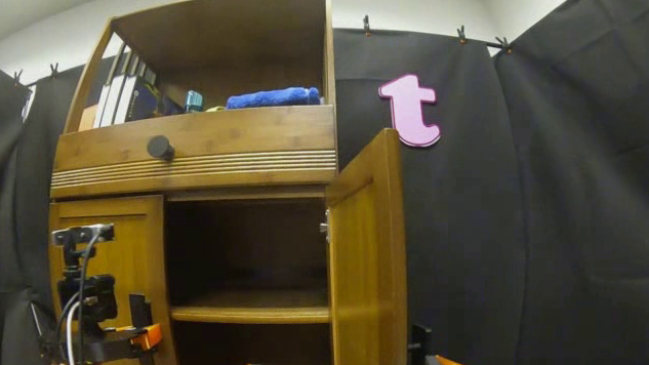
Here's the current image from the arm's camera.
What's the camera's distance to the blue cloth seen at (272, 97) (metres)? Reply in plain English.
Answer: In this image, the depth of the blue cloth seen at (272, 97) is roughly 0.592 metres.
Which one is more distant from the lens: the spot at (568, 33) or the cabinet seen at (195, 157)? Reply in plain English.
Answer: Comparing the cabinet seen at (195, 157) and the spot at (568, 33), the more distant object is the spot at (568, 33).
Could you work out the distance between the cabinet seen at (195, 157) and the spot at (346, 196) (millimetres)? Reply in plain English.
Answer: The straight-line distance between the cabinet seen at (195, 157) and the spot at (346, 196) is 285 millimetres.
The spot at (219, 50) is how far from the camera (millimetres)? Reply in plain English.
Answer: In this image, the depth of the spot at (219, 50) is roughly 906 millimetres.
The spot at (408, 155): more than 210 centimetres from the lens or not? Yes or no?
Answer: no
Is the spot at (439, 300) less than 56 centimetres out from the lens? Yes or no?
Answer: no
